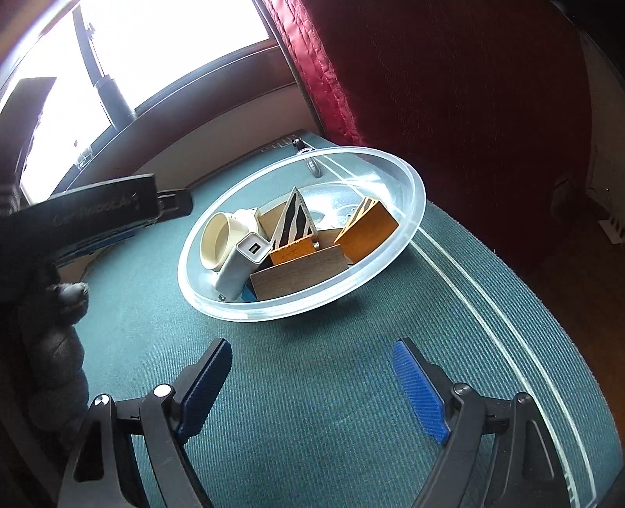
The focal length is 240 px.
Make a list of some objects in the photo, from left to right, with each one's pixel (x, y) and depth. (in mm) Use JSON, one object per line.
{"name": "cream plastic ring", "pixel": [222, 232], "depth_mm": 198}
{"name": "white USB charger", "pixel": [247, 255], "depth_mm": 150}
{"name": "brown wooden block", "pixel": [268, 220], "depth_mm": 208}
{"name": "brown wooden block", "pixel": [291, 276], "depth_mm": 145}
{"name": "brown wooden block", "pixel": [303, 246], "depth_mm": 161}
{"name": "brown wooden block", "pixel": [326, 238], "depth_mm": 174}
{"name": "clear plastic bowl", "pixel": [332, 182], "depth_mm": 269}
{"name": "brown wooden block", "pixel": [374, 224], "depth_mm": 153}

